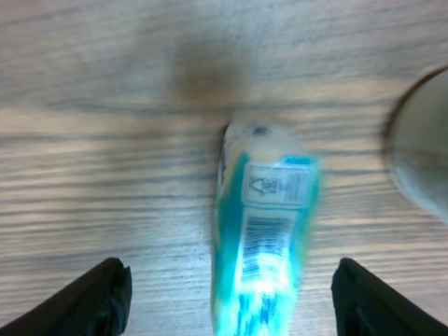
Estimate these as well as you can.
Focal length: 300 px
- Up/down (gripper camera) from the gripper's centerline to the snack bag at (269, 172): up
- depth at the snack bag: 3 inches
- left or right from the fingertips to the snack bag: right
